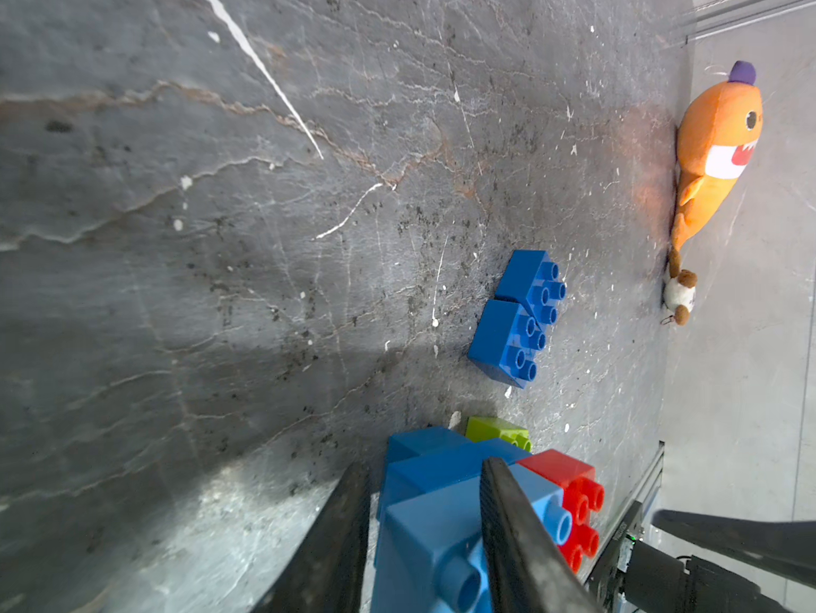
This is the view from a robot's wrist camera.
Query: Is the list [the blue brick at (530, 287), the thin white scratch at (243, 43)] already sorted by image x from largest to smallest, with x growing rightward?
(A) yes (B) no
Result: (A)
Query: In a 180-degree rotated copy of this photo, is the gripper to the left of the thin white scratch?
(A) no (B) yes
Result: (B)
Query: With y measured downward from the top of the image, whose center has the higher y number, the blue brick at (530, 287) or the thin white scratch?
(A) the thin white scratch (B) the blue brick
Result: (B)
